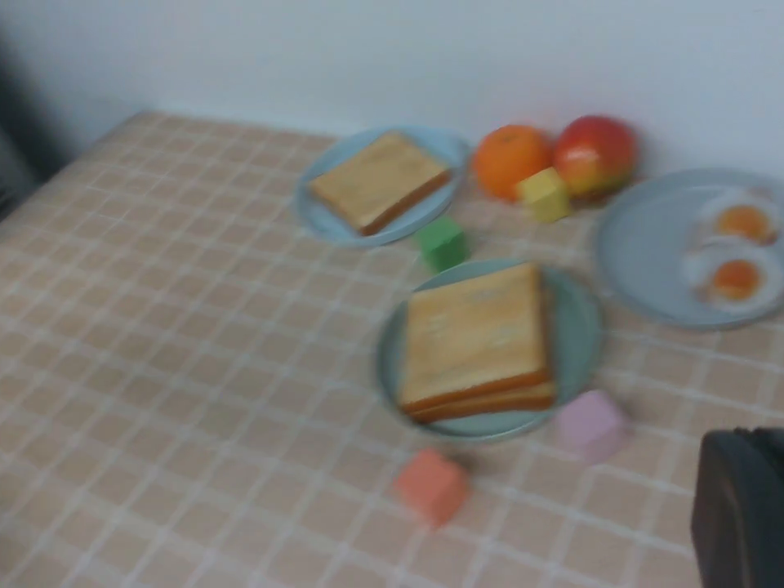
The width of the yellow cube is 4.0 cm.
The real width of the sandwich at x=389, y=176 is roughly 11.8 cm.
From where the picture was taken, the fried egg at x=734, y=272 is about 61.0 cm away.
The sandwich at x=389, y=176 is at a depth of 77.7 cm.
